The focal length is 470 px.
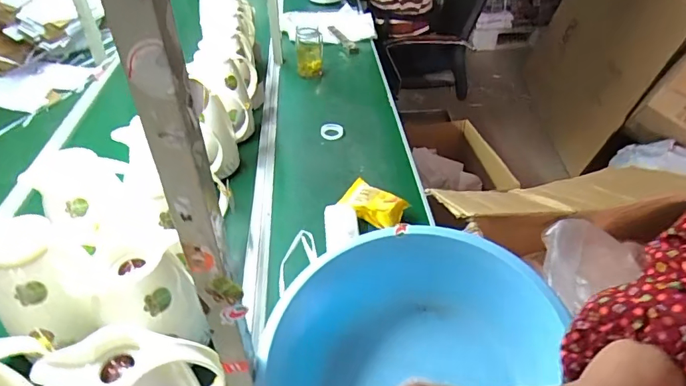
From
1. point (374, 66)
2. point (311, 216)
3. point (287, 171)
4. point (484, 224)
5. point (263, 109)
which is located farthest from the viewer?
point (374, 66)

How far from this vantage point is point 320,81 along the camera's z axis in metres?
2.197

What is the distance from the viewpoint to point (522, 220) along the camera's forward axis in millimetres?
1049

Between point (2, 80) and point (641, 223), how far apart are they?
7.224ft

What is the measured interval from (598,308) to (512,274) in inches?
11.96

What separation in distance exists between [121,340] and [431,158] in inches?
93.30

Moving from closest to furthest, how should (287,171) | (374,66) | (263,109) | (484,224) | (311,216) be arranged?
1. (484,224)
2. (311,216)
3. (287,171)
4. (263,109)
5. (374,66)

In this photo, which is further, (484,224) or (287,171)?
(287,171)

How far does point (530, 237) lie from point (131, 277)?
83.6cm

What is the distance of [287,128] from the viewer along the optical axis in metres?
1.584

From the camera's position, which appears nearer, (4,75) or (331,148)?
(331,148)

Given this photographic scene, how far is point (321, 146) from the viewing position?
1.468 metres

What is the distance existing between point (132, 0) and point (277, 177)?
3.405 ft

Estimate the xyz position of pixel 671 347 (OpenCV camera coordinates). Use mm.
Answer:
(208, 98, 297)

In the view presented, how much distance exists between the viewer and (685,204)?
3.420 ft

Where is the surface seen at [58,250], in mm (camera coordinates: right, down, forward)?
(-423, 85, 690)

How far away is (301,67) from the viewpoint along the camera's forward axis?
213.0cm

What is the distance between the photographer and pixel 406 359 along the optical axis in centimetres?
69.9

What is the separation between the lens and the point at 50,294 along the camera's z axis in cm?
68.1

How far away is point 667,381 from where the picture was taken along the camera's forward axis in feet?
0.946

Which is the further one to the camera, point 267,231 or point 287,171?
point 287,171

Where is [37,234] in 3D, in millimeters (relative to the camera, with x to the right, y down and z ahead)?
(-454, 62, 688)

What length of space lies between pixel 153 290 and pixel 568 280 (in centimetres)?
67.5
